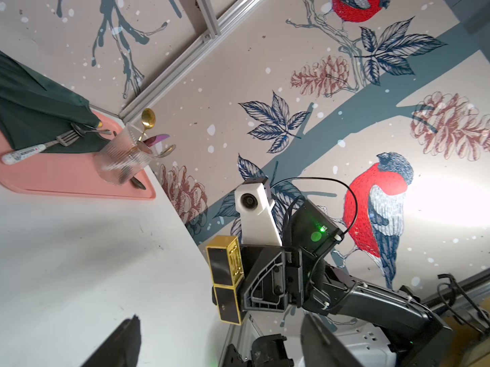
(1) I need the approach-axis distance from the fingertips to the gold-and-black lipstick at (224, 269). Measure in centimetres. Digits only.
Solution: 8.8
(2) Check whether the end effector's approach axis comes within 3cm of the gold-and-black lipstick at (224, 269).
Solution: no
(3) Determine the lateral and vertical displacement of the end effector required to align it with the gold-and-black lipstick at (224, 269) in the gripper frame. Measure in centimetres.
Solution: right by 0.2; down by 5.4
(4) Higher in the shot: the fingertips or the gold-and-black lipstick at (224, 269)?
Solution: the gold-and-black lipstick at (224, 269)
